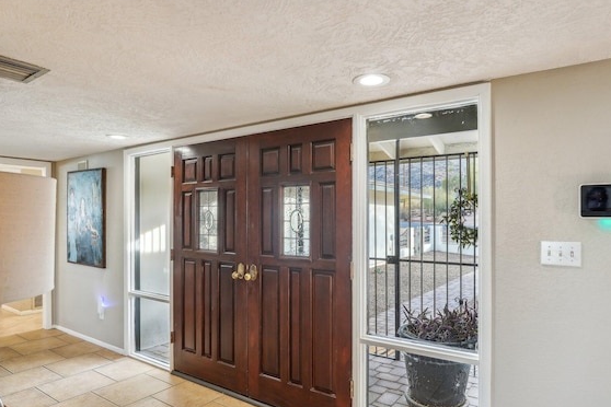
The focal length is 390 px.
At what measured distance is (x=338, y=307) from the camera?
8.23 feet

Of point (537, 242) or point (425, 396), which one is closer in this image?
point (537, 242)

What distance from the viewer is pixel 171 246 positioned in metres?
3.58

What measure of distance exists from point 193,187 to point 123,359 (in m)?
1.96

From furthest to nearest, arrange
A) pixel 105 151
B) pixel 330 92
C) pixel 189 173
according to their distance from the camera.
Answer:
pixel 105 151
pixel 189 173
pixel 330 92

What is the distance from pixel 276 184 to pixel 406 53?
1.42 metres

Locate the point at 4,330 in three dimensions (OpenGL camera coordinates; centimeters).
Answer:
(-384, -163, -494)

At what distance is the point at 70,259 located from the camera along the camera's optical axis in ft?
15.4

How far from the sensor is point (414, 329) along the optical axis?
2.83 m

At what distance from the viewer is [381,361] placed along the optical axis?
3452 mm

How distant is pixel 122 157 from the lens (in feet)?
13.3

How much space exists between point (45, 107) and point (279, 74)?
168cm

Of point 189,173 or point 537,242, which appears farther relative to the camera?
point 189,173

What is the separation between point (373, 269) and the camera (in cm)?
315

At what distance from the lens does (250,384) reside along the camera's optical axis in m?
2.95

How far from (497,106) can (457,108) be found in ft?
1.12

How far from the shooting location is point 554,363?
1.80 metres

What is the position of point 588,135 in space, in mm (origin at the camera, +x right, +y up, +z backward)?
(1298, 313, -1756)

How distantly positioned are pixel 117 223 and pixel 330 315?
2.69 m

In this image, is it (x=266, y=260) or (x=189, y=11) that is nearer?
(x=189, y=11)

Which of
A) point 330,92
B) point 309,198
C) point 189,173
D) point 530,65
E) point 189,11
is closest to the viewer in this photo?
point 189,11

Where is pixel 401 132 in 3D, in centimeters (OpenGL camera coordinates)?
(70, 51, -282)

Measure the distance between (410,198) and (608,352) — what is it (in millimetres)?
1791
